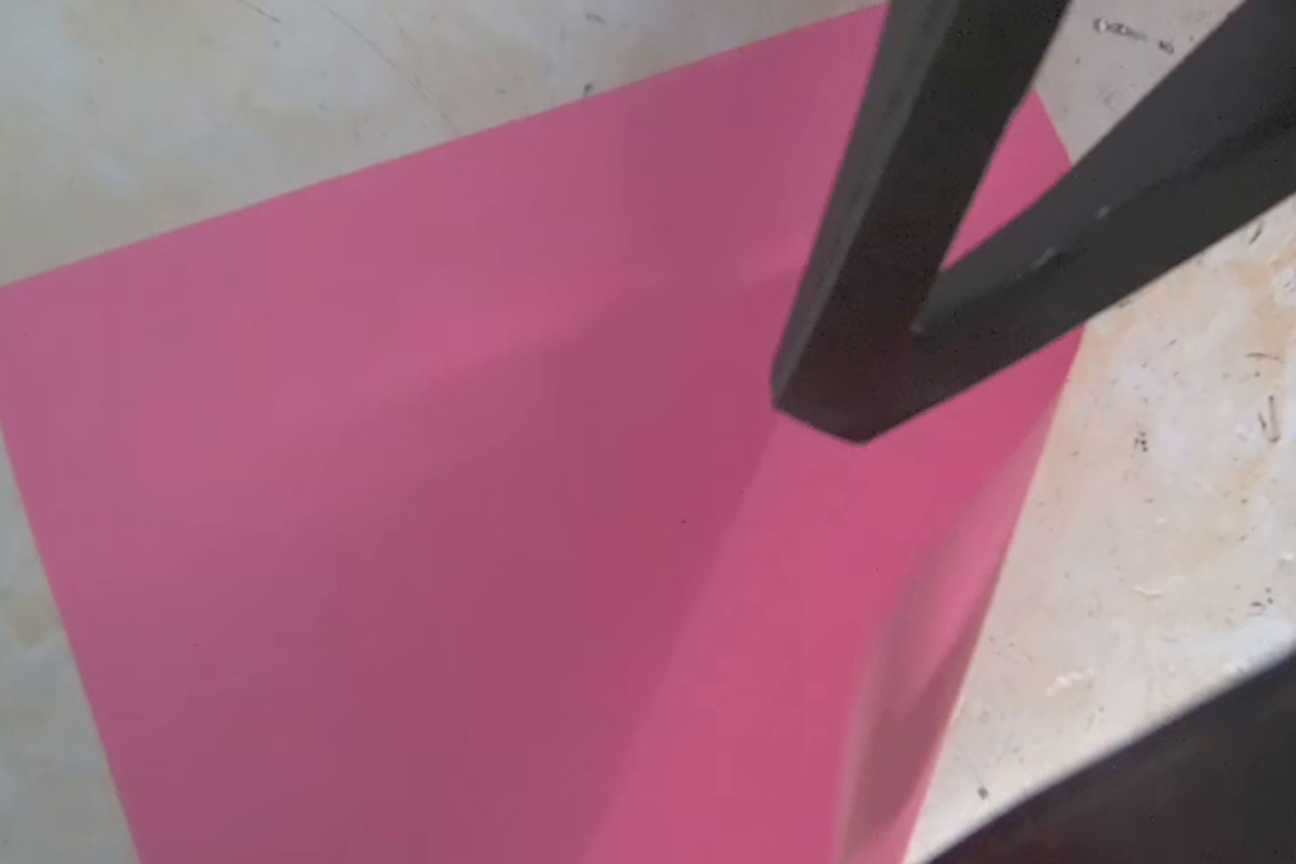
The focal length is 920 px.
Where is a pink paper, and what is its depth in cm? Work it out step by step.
Pixel: (437, 535)
Opposite edges: (132, 836), (1006, 552)
Size in pixels = √((1006 − 132)² + (836 − 552)²) = 919 px
Actual size ≈ 15.5 cm
Distance from the camera = focal length × actual size ÷ size in pixels = 920 × 15.5 ÷ 919 = 15.5 cm
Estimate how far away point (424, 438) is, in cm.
15.9
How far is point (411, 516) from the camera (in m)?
0.158
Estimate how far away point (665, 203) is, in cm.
16.3
